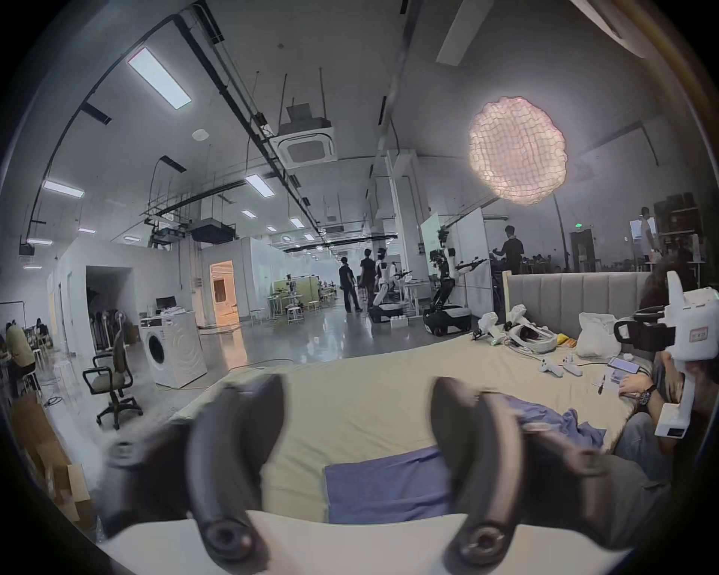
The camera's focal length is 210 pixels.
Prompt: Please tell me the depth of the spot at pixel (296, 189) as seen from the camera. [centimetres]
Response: Depth: 746.4cm.

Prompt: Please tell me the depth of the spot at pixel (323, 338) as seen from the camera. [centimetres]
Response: Depth: 379.4cm.

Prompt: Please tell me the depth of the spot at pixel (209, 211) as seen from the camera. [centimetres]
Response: Depth: 627.4cm.

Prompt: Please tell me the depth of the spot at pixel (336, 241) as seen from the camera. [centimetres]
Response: Depth: 817.1cm.

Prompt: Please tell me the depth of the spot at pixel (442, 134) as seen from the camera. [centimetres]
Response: Depth: 513.5cm.

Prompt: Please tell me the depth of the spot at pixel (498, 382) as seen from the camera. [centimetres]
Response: Depth: 66.2cm.

